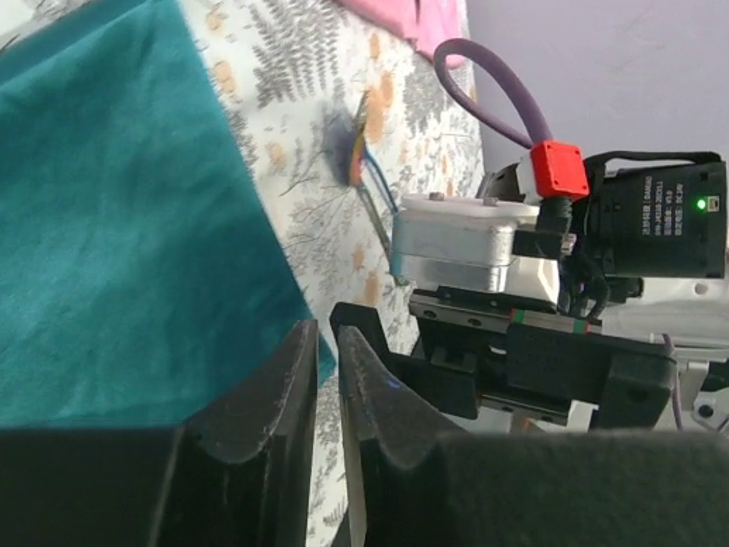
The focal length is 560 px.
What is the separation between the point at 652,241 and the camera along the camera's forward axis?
0.871 ft

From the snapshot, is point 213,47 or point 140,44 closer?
point 140,44

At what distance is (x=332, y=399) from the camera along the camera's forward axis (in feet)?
1.299

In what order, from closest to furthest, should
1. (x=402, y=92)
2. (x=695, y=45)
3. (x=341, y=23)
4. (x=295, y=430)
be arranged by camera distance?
(x=295, y=430) < (x=341, y=23) < (x=402, y=92) < (x=695, y=45)

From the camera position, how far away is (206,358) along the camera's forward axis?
265mm

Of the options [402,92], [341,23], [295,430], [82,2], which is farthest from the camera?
[402,92]

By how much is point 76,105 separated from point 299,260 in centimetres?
17.8

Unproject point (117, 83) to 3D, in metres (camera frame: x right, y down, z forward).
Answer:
(-0.093, -0.072, 0.202)

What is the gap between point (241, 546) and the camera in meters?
0.057

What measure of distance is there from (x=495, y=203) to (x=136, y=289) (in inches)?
5.71

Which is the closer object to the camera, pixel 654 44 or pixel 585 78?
pixel 654 44

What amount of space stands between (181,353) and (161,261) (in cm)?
4.4

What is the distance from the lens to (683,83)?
0.716 m

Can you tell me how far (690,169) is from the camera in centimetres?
26.5

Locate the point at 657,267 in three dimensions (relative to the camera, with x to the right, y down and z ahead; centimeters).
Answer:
(13.9, -0.3, 27.0)

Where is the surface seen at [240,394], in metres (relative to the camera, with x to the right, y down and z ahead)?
(-0.021, 0.020, 0.093)

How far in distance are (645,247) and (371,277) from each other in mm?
226

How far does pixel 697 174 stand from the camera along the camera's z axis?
10.33 inches

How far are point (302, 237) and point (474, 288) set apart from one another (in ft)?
0.580

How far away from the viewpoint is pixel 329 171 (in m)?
0.381

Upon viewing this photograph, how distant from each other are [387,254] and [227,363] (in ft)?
0.760

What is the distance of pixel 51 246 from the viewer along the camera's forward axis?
0.611 feet
